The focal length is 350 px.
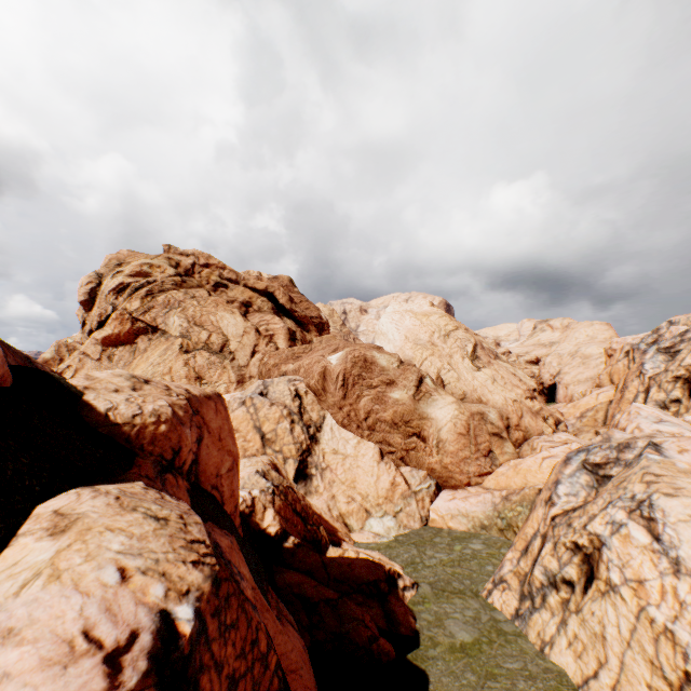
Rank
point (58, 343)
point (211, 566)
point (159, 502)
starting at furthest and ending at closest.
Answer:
point (58, 343) > point (159, 502) > point (211, 566)

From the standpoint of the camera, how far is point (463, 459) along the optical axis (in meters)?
28.0

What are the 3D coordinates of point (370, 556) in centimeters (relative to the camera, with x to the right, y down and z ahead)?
(140, 1161, 1900)

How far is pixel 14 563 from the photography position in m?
3.05

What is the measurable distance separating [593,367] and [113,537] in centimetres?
7006

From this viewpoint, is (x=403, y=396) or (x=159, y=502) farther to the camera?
(x=403, y=396)

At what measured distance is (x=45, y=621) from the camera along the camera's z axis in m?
2.55

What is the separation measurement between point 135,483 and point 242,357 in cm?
3469

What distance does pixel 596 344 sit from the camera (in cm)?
6222

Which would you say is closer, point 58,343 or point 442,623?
point 442,623

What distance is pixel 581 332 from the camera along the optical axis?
2726 inches

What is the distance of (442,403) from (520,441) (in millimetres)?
8958

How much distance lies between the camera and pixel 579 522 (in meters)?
12.3

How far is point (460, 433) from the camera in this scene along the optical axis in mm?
28359

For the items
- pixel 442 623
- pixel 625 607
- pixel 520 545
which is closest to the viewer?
pixel 625 607

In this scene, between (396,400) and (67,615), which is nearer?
(67,615)

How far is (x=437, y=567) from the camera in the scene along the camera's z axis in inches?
725

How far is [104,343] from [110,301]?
4.85 m

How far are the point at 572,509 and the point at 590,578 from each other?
321 centimetres

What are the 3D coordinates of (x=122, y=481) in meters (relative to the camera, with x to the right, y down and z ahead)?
(-3.52, 2.14, 5.46)

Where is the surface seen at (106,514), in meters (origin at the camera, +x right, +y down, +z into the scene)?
(-2.54, 1.80, 3.67)

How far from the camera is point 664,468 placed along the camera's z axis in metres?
11.5

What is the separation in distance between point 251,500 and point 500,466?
2108 cm
